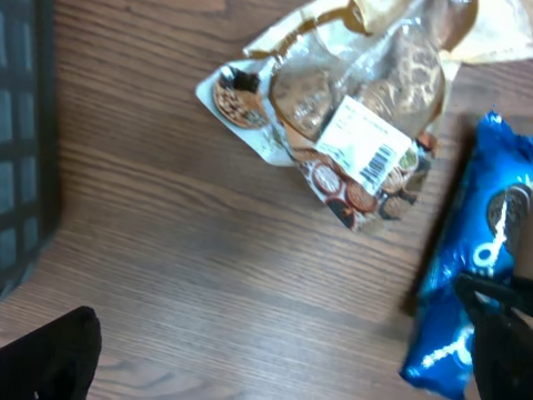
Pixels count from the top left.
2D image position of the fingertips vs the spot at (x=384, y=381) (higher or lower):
Higher.
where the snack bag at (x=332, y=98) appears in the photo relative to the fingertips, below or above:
Above.
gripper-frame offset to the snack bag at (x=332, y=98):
29 mm right / 34 mm up / 139 mm forward.
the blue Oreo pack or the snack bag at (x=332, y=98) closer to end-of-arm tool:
The snack bag.
